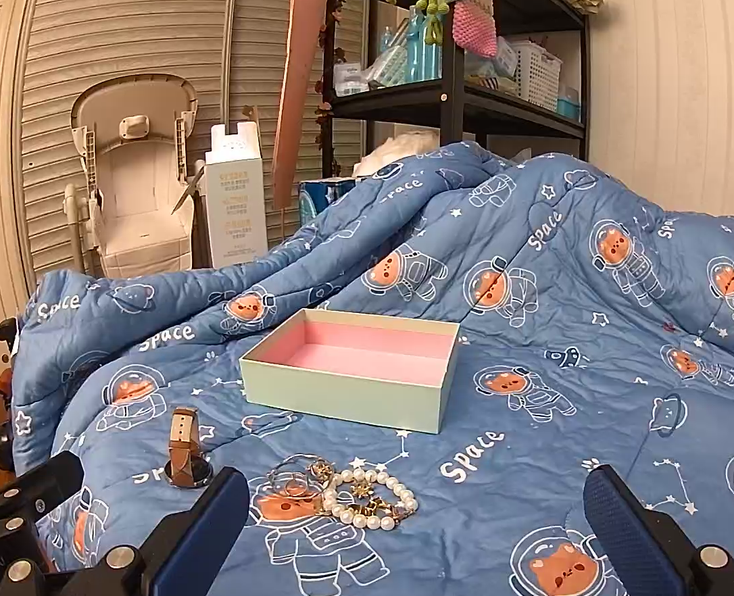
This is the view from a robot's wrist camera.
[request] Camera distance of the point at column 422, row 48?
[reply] 0.895 m
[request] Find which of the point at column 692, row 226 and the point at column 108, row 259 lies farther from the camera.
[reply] the point at column 108, row 259
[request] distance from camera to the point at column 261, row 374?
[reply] 0.389 m
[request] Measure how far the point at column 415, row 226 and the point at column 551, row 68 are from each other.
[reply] 0.920 m
